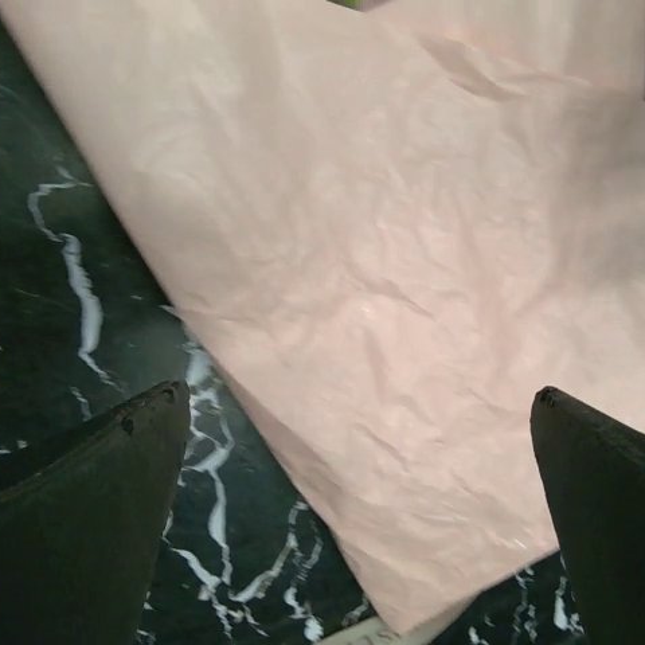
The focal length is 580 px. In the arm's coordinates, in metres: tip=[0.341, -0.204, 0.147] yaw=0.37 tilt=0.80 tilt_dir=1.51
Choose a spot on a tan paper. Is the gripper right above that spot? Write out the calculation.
Tan paper: pixel (399, 194)
Going straight down, the gripper lands at: (266, 334)
Offset right in the picture ≈ 0.058 m
Offset up in the picture ≈ 0.057 m
Picture right, in the arm's axes = (cos(yaw), sin(yaw)) = (cos(0.37), sin(0.37)) = (0.932, 0.362)
Picture up, in the arm's axes = (-sin(yaw), cos(yaw)) = (-0.362, 0.932)
Move = offset right × picture right + offset up × picture up = 0.058 × (0.932, 0.362) + 0.057 × (-0.362, 0.932) = (0.033, 0.074) m
Goal = tip + move = (0.341, -0.204) + (0.033, 0.074) = (0.374, -0.130) m
Length of the move = √(0.033² + 0.074²) = 0.081 m
Lined up (within 0.02 m)? 0.081 ≥ 0.02, so no
